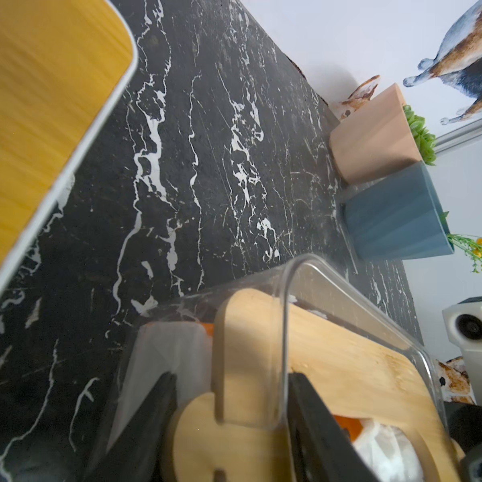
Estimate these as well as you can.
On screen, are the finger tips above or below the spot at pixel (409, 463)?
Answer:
Above
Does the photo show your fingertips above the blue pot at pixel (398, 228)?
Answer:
No
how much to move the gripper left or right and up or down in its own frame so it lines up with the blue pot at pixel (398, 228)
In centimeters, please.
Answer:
Right: 23.0 cm, down: 7.6 cm
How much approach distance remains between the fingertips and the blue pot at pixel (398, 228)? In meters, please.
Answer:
0.283 m
